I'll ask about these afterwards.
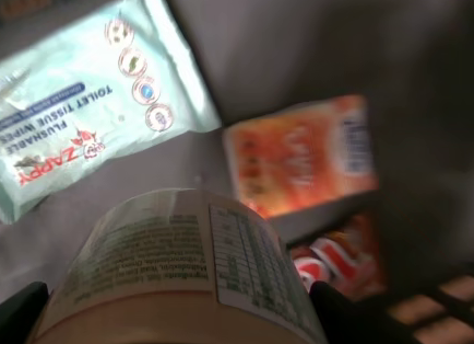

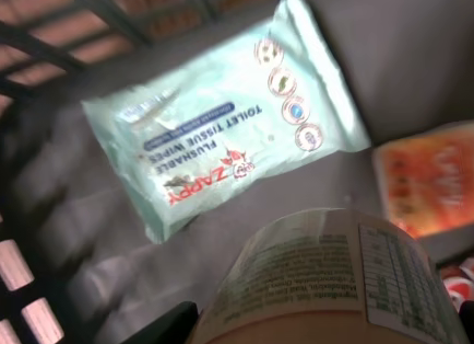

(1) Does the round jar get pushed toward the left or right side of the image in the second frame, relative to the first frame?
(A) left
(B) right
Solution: (B)
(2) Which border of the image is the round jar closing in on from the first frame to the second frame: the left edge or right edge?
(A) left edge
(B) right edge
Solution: (B)
